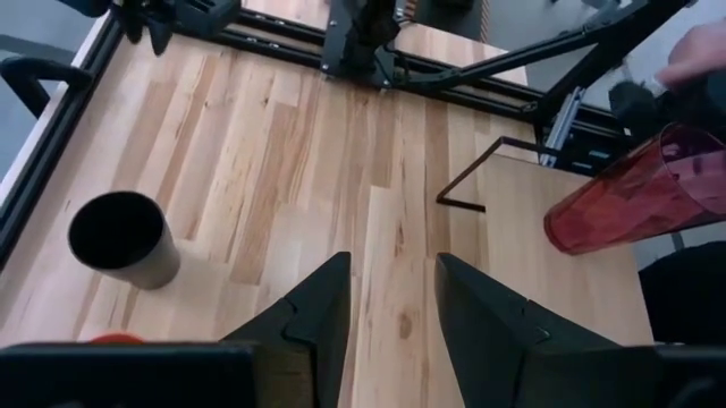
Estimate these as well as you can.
Looking through the camera, the spot at (448, 264) is about 9 centimetres away.
The spot at (128, 188) and the spot at (517, 98) sit about 68 centimetres from each other.
The spot at (448, 264) and the spot at (337, 64) are 59 centimetres apart.
From the spot at (290, 271) to the spot at (524, 304) it is 43 centimetres.
Along the camera's viewing axis, the spot at (517, 98) is 72 centimetres out.
The camera sees the spot at (461, 272) at a depth of 9 centimetres.
The camera sees the spot at (524, 304) at a depth of 7 centimetres.
The spot at (337, 64) and the spot at (128, 188) differ in depth, and the closer of them is the spot at (128, 188).
